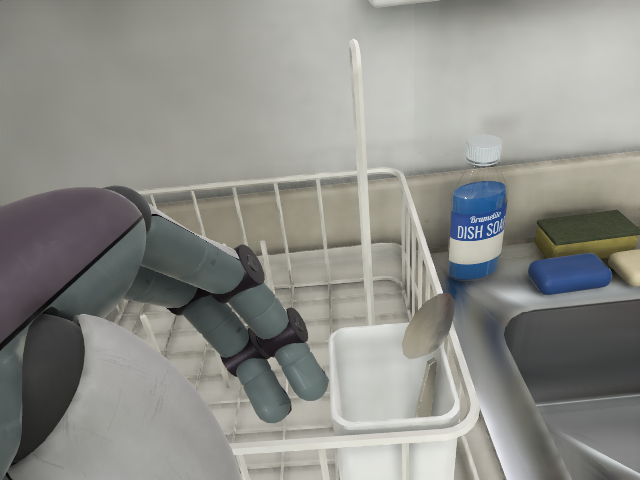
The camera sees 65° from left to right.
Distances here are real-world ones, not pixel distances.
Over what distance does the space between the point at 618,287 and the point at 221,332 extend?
51.3 centimetres

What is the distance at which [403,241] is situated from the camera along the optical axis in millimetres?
537

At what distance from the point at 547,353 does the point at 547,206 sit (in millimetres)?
178

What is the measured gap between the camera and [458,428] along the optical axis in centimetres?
26.2

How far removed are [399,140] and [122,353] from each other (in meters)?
0.540

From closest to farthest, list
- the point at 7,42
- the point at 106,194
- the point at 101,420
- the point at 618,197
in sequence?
1. the point at 101,420
2. the point at 106,194
3. the point at 7,42
4. the point at 618,197

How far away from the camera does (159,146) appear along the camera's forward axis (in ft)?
1.902

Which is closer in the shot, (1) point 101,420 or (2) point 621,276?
(1) point 101,420

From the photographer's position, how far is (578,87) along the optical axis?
56.4 centimetres

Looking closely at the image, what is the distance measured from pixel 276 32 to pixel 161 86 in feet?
0.447

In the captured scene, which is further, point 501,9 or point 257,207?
point 257,207

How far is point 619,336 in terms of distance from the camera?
1.862 feet

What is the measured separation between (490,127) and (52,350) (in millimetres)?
582

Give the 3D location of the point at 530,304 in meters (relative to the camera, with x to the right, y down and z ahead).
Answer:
(0.226, 0.069, 0.543)

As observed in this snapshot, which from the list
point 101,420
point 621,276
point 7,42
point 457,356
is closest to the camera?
point 101,420

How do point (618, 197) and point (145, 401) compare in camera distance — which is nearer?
point (145, 401)

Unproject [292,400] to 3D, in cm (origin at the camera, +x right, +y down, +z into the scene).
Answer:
(-2.5, 14.9, 47.0)

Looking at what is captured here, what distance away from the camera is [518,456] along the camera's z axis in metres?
0.402

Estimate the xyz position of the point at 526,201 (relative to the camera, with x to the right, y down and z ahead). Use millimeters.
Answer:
(252, -47, 620)

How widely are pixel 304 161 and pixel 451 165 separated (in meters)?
0.177

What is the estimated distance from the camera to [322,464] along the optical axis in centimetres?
27.4

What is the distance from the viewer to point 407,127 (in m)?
0.581

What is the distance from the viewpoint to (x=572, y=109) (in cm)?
57.8
